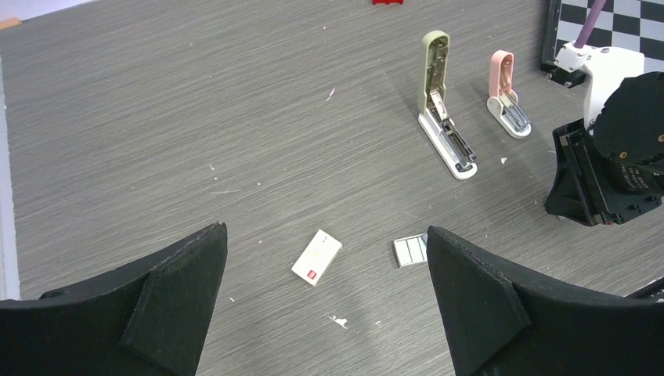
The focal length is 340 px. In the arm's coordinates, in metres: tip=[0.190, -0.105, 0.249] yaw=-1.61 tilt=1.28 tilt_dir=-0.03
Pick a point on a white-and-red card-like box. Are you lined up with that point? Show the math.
White-and-red card-like box: at (310, 266)
Spot straight below the gripper: (334, 292)
Error right in the image ≈ -0.025 m
Error up in the image ≈ 0.025 m
Image right, in the arm's axes = (cos(yaw), sin(yaw)) = (cos(-1.61), sin(-1.61)) = (-0.039, -0.999)
Image up, in the arm's axes = (-sin(yaw), cos(yaw)) = (0.999, -0.039)
Move = error right × image right + error up × image up = -0.025 × (-0.039, -0.999) + 0.025 × (0.999, -0.039) = (0.026, 0.024) m
Target = tip + move = (0.190, -0.105) + (0.026, 0.024) = (0.216, -0.081) m
Distance to move = √(0.026² + 0.024²) = 0.035 m
Lined up (within 0.02 m)? 0.035 ≥ 0.02, so no
